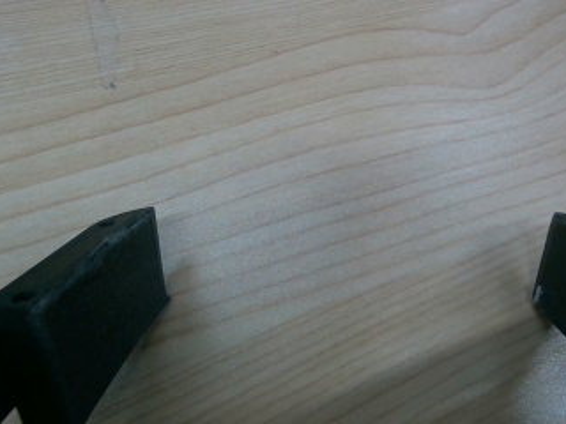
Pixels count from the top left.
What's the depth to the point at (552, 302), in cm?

Its depth is about 8.0 cm.

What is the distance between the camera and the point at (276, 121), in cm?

12.2 cm, roughly.

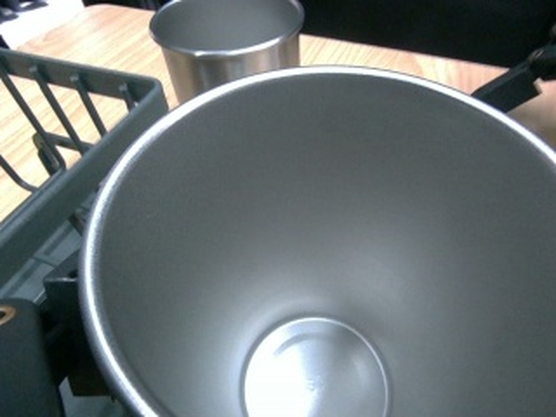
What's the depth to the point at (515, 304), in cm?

Its depth is about 7.4 cm.

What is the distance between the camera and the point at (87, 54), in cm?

35.2 cm, roughly.

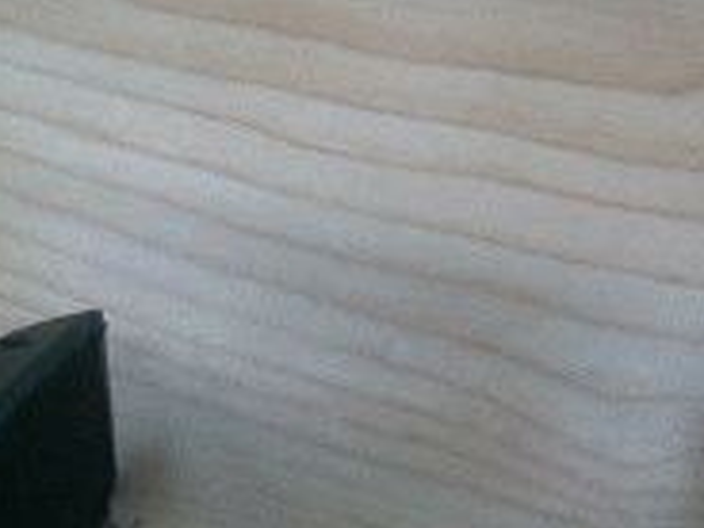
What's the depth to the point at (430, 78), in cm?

Its depth is about 13.5 cm.

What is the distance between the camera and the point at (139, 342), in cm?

11.1 cm, roughly.

